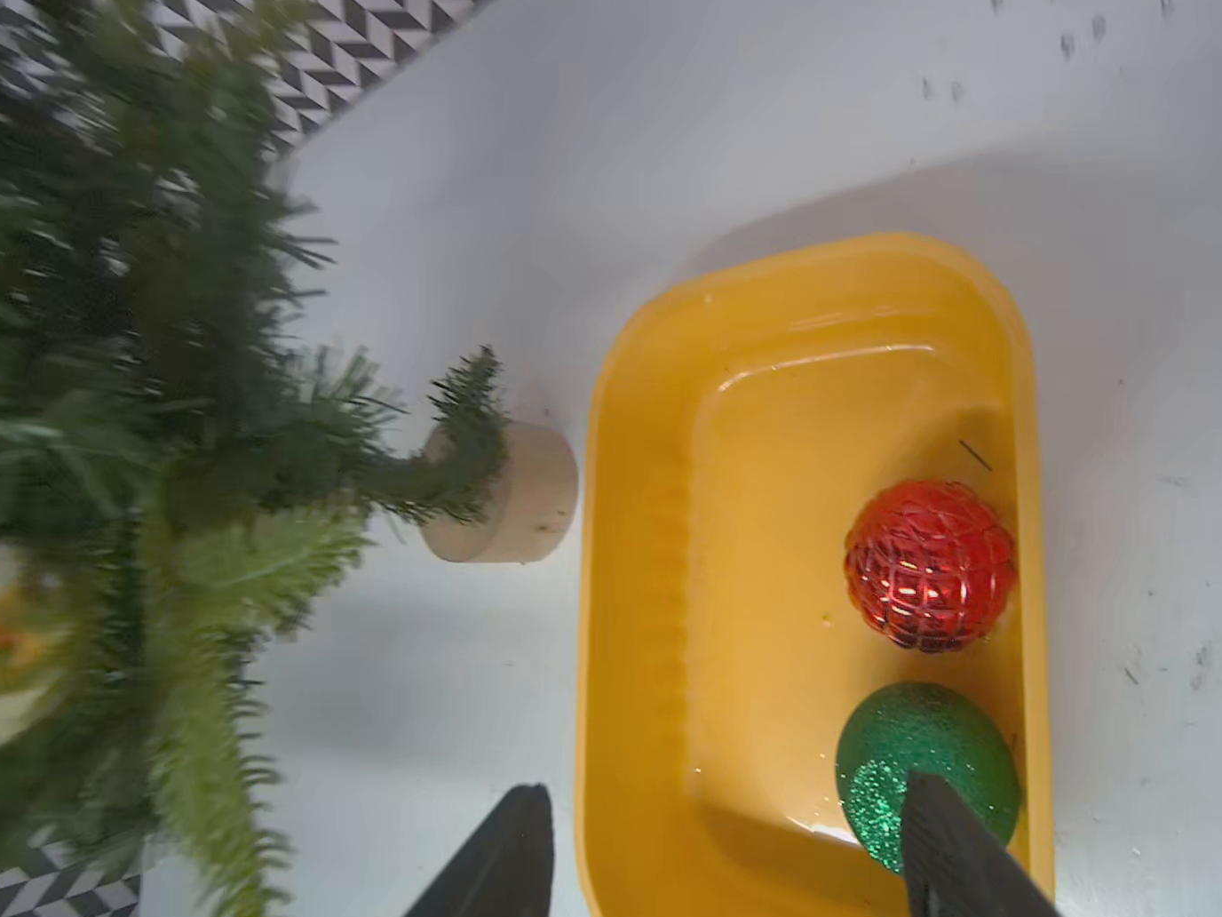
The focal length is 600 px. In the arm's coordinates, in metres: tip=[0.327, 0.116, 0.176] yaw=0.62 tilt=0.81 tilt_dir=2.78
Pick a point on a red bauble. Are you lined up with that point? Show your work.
Red bauble: at (931, 552)
Where the gripper would land if it went straight down: (870, 695)
Gap right in the image ≈ 0.024 m
Gap up in the image ≈ 0.043 m
Image right, in the arm's axes = (cos(yaw), sin(yaw)) = (cos(0.62), sin(0.62)) = (0.814, 0.581)
Image up, in the arm's axes = (-sin(yaw), cos(yaw)) = (-0.581, 0.814)
Move = gap right * image right + gap up * image up = 0.024 * (0.814, 0.581) + 0.043 * (-0.581, 0.814) = (-0.005, 0.049) m
New position = tip + move = (0.327, 0.116) + (-0.005, 0.049) = (0.322, 0.165) m
Length of the move = sqrt((-0.005)^2 + 0.049^2) = 0.049 m
Lined up (within 0.02 m)? 0.049 >= 0.02, so no
